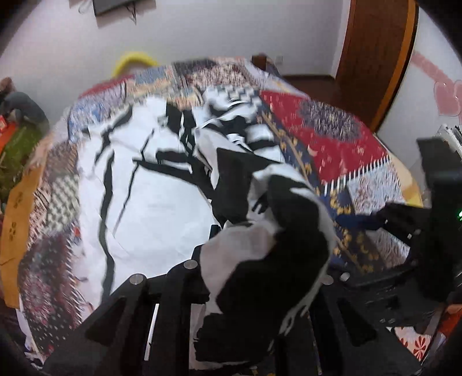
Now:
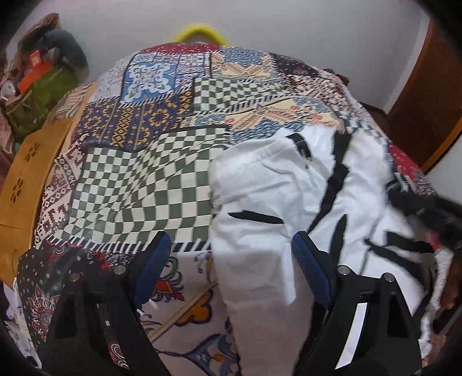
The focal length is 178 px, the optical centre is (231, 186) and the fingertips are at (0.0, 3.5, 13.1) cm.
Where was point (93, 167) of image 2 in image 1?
[57, 191]
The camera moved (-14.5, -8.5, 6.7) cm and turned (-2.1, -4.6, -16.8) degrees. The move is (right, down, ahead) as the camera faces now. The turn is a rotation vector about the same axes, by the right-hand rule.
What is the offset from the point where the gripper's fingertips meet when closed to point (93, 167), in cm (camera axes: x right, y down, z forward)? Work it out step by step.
Match in image 1: (57, 191)
Lens distortion: too large to triangulate
Depth ≈ 23.3 cm
Right of the camera ≈ -23.4 cm
Down from the camera ≈ -3.2 cm
Offset = (right, down, depth) - fingertips = (-23.4, -3.2, 23.3) - (0.0, 3.5, 13.1) = (-23.4, -6.7, 10.2) cm
Between the fingers? no
